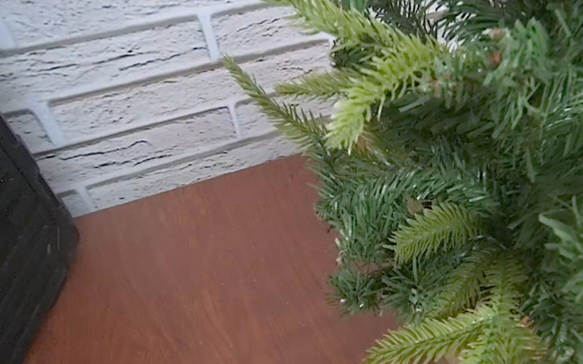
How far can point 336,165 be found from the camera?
271 millimetres

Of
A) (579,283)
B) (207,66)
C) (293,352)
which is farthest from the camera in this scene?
(207,66)

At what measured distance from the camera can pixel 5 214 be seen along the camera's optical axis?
441mm

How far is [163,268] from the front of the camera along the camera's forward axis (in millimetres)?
514

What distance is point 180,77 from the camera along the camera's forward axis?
569mm

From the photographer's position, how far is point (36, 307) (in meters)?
0.460

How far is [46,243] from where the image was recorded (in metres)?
0.481

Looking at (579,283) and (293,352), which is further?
(293,352)

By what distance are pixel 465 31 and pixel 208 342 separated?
339 millimetres

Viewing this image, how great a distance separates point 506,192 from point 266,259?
30.7 centimetres

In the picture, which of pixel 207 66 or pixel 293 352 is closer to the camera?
pixel 293 352

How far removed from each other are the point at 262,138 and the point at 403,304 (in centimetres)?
41.6

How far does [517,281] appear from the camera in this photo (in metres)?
0.217

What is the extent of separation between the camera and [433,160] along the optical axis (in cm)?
25.5

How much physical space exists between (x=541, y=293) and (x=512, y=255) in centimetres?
4.1

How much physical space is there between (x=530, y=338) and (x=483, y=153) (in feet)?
0.306

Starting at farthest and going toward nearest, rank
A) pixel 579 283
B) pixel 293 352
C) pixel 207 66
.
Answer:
pixel 207 66, pixel 293 352, pixel 579 283

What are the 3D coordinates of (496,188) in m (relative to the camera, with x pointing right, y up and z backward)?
(0.111, -0.002, -0.241)

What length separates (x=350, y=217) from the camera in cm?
24.9

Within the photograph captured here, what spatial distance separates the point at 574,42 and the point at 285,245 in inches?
15.20

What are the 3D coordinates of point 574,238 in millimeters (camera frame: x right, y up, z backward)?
(92, -16, -137)

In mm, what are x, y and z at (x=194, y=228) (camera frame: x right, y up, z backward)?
(-97, -51, -550)
